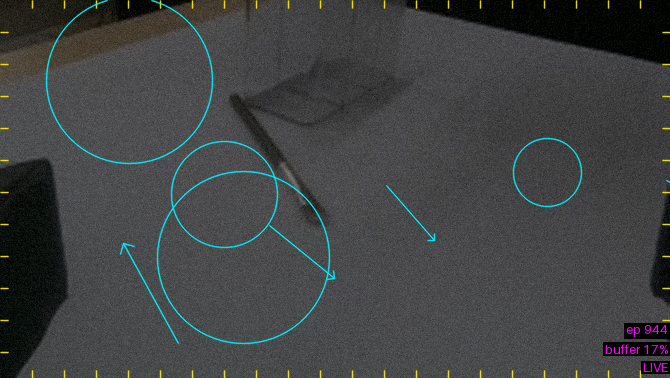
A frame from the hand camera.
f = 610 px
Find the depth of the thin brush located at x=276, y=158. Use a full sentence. Measured from the camera, the thin brush located at x=276, y=158 is 355 millimeters away.
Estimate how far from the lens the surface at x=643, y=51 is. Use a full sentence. The camera is separated from the surface at x=643, y=51 by 924 millimeters.
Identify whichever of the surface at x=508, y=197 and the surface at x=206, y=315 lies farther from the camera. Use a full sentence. Depth comparison of the surface at x=508, y=197 and the surface at x=206, y=315: the farther is the surface at x=508, y=197.
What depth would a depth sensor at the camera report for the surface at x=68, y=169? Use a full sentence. The camera's distance to the surface at x=68, y=169 comes out to 330 millimeters.
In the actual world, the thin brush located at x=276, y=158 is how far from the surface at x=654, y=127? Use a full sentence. The direct distance between the thin brush located at x=276, y=158 and the surface at x=654, y=127 works out to 286 millimeters.
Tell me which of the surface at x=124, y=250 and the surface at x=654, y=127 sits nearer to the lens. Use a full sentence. When the surface at x=124, y=250 and the surface at x=654, y=127 are compared by distance to the camera, the closer is the surface at x=124, y=250.
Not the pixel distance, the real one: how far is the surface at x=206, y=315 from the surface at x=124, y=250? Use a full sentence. Between the surface at x=206, y=315 and the surface at x=124, y=250, the distance is 57 millimeters.
